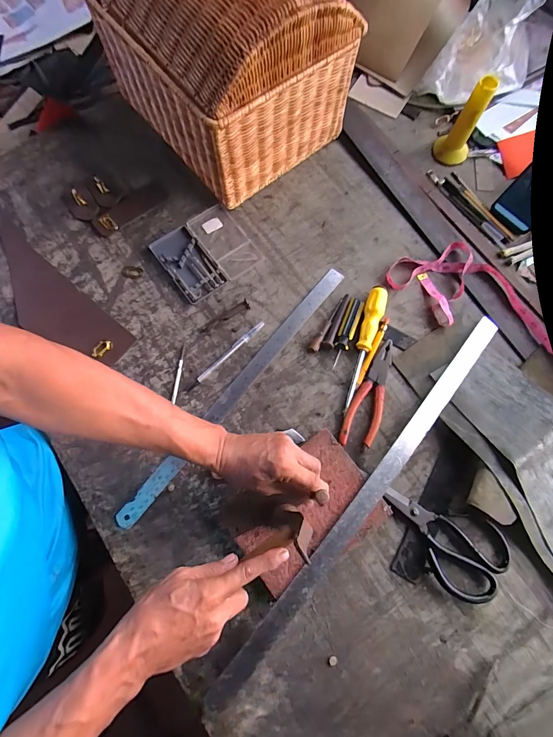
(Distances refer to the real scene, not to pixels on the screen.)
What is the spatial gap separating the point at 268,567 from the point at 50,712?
0.661 feet

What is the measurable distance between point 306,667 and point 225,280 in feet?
1.755

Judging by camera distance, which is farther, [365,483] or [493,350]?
[493,350]

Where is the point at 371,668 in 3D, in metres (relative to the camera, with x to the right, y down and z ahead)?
(0.117, 0.369, 0.451)

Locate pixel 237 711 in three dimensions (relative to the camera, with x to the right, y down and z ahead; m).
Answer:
(-0.046, 0.406, 0.433)

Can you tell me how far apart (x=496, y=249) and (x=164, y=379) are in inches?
23.28

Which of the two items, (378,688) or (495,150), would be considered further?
(495,150)

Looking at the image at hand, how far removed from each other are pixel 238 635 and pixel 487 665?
313mm

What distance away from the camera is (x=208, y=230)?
2.001 ft

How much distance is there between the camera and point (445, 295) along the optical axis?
612 millimetres

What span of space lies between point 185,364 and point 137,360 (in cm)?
7.1

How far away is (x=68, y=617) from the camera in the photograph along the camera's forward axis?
53.9 cm

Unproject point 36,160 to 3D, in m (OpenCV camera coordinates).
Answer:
(-0.430, -0.372, 0.655)

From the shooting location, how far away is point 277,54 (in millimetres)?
456

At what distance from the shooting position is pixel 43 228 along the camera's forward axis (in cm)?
60.9

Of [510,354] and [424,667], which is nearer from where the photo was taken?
[424,667]

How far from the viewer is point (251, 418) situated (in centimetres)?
52.6

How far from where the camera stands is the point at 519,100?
2.301 feet

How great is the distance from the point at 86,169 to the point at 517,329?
77.0cm

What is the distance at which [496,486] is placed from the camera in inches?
19.05

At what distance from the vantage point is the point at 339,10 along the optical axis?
47.3 cm

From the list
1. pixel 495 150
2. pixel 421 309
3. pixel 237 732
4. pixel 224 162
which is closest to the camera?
pixel 237 732

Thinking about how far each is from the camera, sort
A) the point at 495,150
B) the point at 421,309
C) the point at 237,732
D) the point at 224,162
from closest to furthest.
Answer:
the point at 237,732 < the point at 224,162 < the point at 421,309 < the point at 495,150
